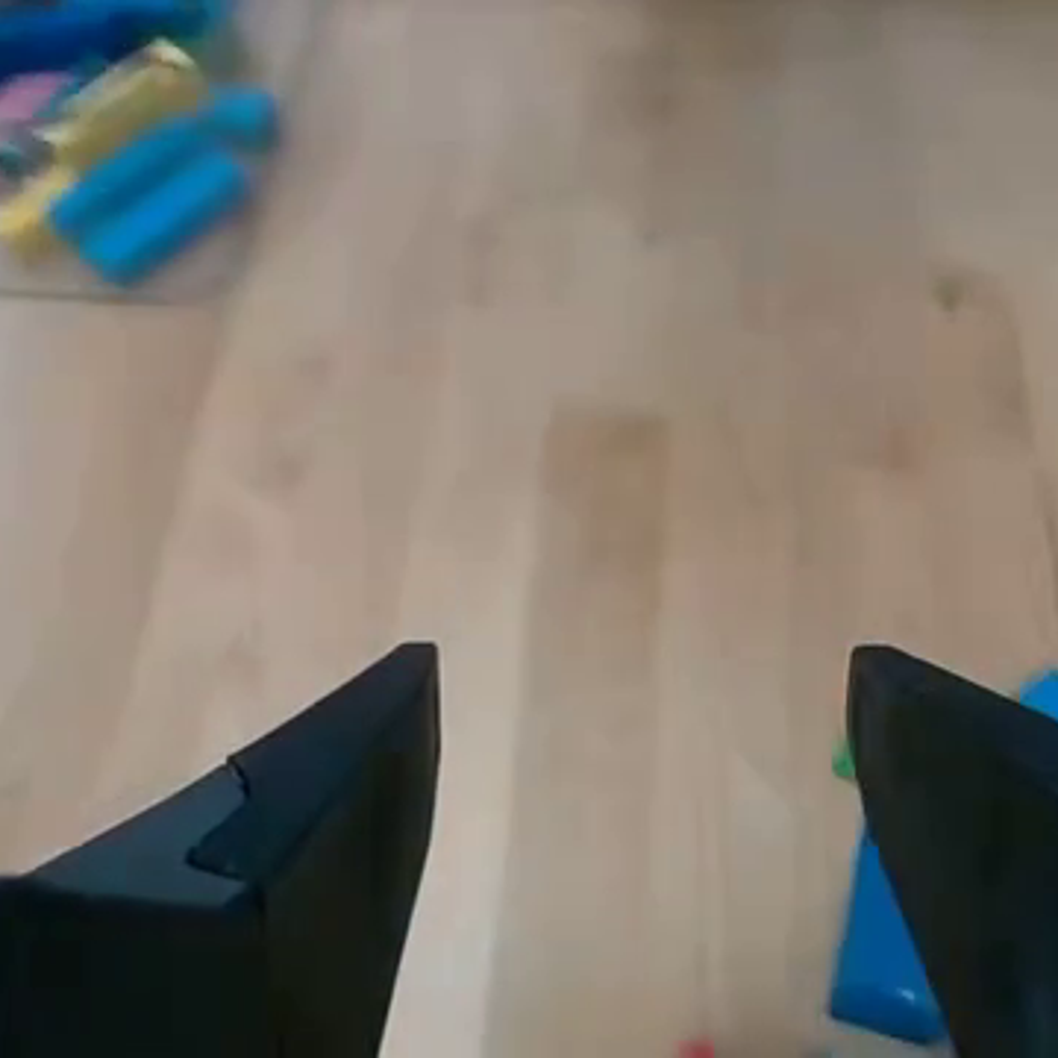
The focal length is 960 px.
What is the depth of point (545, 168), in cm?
43.5
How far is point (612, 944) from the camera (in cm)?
29.3
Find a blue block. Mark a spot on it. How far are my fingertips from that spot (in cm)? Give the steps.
Where the fingertips would meet: pixel (645, 706), depth: about 11.0 cm
Blue block: pixel (168, 218), depth: about 41.5 cm
Ahead = object depth - fingertip depth = 41.5 - 11.0 = 30.5 cm
Right of the fingertips: about -18.0 cm
Down from the fingertips: about -16.0 cm
Distance = sqrt(ahead^2 + right^2 + down^2) = sqrt(30.5^2 + (-18.0)^2 + (-16.0)^2) = 38.9 cm
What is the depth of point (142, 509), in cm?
37.0
